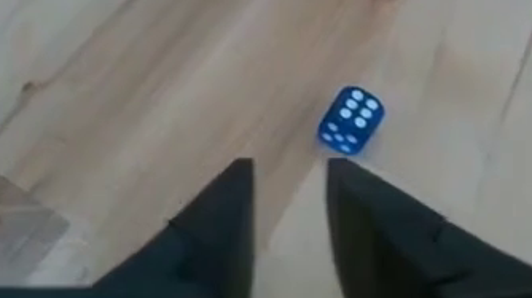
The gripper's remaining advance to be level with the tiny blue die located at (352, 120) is 1.3 inches.
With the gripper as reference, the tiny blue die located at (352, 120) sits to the right.
